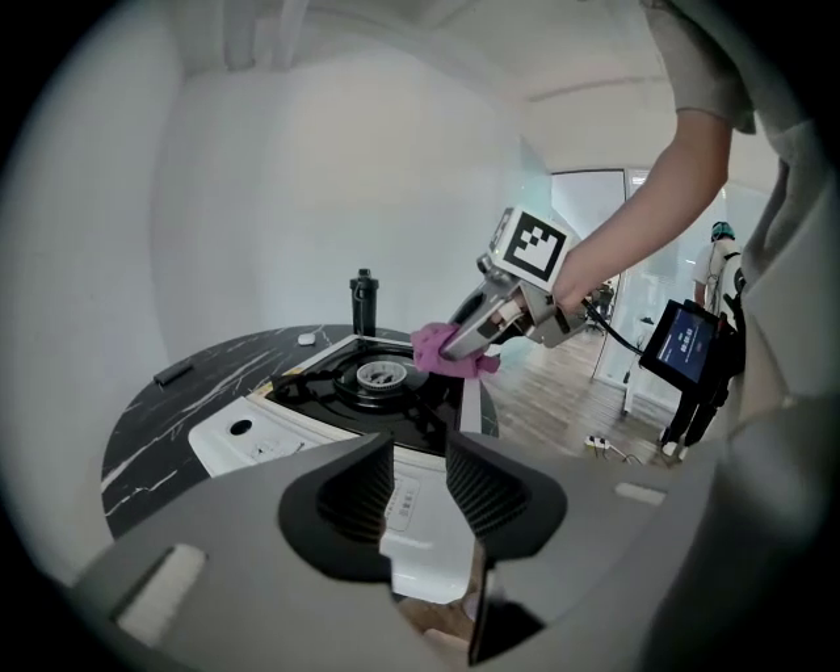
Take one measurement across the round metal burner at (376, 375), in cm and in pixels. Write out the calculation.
Actual size ≈ 6.7 cm
Edges: (356, 375), (406, 375)
Size in the image = 406 − 356 = 50 px
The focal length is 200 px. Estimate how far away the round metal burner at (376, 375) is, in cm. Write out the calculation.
Depth = focal length × actual size / size in the image = 200 × 6.7 / 50 = 26.8 cm
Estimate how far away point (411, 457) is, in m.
0.140
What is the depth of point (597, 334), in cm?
344.4
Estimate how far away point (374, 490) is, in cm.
7.5
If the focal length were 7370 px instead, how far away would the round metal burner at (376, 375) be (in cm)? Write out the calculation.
Depth = focal length × actual size / size in the image = 7370 × 6.7 / 50 = 987.6 cm
